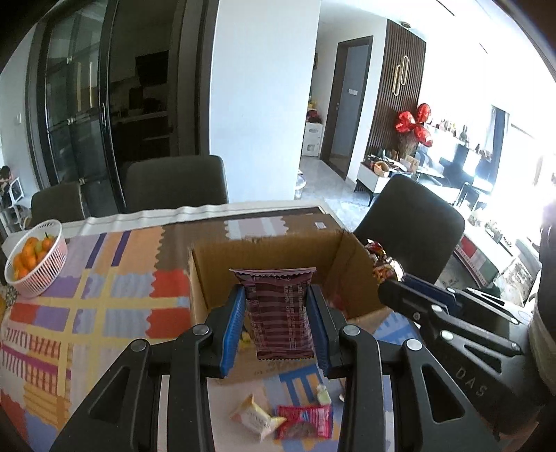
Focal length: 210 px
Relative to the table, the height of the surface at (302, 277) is 24 centimetres.
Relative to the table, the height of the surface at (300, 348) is 19 centimetres.
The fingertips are 22 centimetres off the table.
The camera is 33 centimetres above the table.
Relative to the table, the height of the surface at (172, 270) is 0 centimetres.
